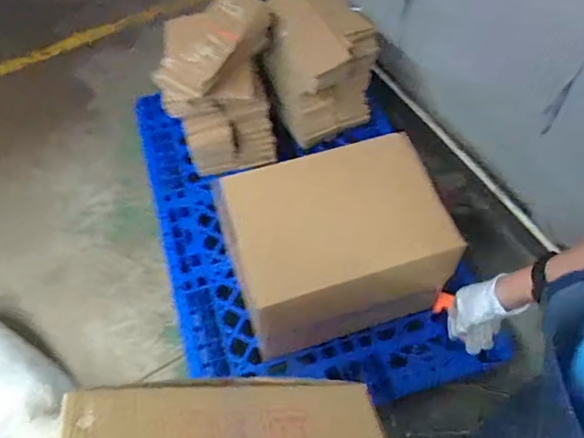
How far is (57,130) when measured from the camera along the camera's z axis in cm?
237.7

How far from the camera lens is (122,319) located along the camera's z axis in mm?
1583

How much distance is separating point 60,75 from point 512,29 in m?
1.989

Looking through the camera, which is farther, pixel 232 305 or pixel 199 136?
pixel 199 136

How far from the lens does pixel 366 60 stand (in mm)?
1622

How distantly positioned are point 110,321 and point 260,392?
1.142 metres

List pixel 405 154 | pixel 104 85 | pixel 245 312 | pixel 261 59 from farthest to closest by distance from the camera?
1. pixel 104 85
2. pixel 261 59
3. pixel 245 312
4. pixel 405 154

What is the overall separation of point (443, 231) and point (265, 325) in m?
0.542

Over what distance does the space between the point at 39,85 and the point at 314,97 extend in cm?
149.9

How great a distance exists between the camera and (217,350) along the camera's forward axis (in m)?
1.346

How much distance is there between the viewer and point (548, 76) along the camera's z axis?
1649 millimetres

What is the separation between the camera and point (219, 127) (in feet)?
5.108

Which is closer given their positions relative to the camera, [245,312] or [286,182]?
[286,182]

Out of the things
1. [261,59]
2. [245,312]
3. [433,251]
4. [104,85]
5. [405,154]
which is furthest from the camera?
[104,85]

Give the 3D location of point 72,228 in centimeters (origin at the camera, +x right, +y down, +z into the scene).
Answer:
(-81.5, 3.5, 184.9)

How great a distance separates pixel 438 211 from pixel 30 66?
212.8 centimetres

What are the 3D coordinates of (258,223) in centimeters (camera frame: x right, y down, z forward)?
(-8.1, 1.1, 120.3)

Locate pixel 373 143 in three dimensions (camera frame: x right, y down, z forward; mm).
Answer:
(198, -184, 1210)

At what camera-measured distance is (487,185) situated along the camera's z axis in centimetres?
168.9

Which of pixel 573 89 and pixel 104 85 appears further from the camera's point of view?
pixel 104 85

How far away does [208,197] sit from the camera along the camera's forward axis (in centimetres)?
161.1

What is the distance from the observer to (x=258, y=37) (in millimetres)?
1523

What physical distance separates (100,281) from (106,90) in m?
1.212
